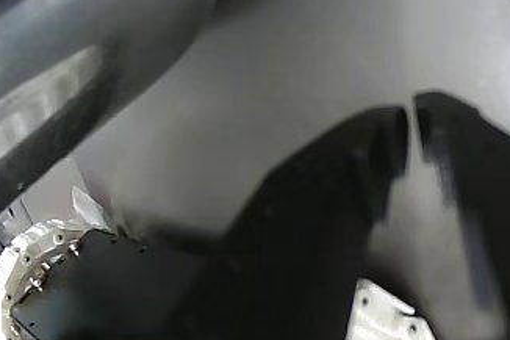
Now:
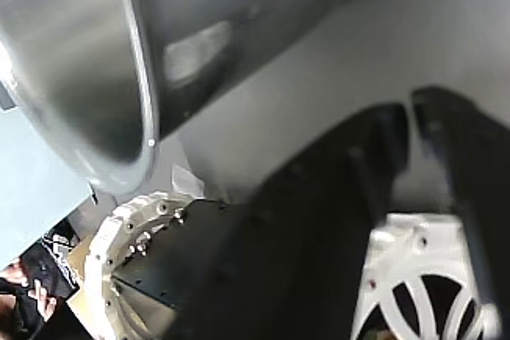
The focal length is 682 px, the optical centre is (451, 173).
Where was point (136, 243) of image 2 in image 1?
[34, 277]
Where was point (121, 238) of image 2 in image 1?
[18, 272]
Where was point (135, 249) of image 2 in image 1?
[32, 285]
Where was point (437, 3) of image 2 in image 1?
[311, 35]
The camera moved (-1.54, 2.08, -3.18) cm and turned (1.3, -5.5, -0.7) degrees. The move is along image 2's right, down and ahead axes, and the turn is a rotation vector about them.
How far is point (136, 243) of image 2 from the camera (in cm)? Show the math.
In image 1: (34, 277)
Lens distortion: too large to triangulate
Depth by eye ≈ 35.2 cm
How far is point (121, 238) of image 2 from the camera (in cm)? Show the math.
In image 1: (18, 272)
Lens distortion: too large to triangulate
Depth by eye ≈ 35.3 cm
